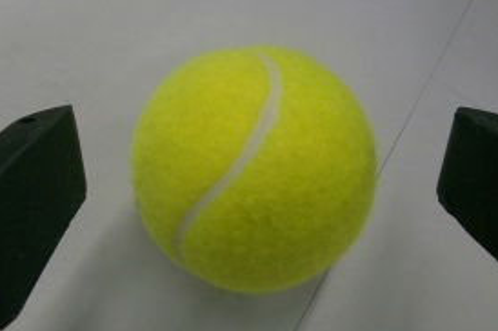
The physical width of the yellow-green tennis ball comes out to 5.7 centimeters.
The distance between the lens and the yellow-green tennis ball is 8.0 centimeters.
